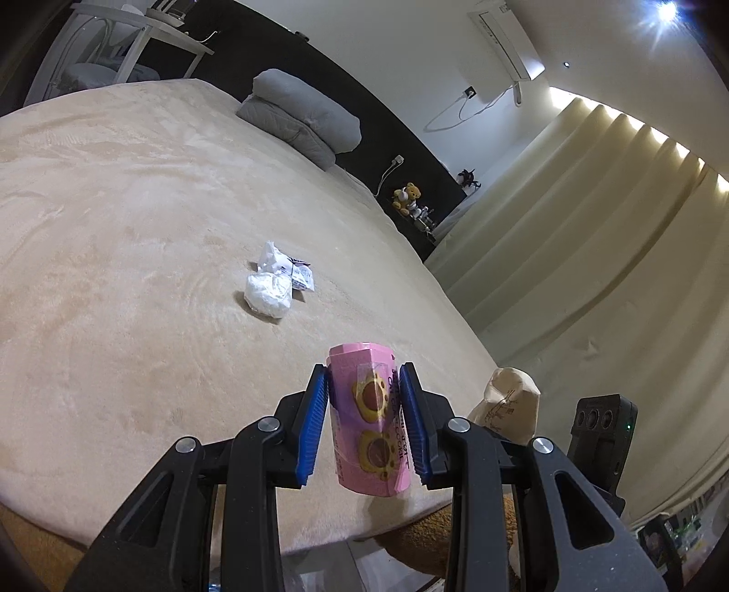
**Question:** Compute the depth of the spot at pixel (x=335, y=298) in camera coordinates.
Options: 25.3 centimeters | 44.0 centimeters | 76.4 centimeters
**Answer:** 44.0 centimeters

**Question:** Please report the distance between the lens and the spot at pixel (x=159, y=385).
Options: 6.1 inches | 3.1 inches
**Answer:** 6.1 inches

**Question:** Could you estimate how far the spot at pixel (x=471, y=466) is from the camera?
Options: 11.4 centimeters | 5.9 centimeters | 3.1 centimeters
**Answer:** 5.9 centimeters

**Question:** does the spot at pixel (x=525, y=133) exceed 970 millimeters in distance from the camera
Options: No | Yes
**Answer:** Yes

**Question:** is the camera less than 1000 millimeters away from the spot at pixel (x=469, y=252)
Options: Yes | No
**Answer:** No

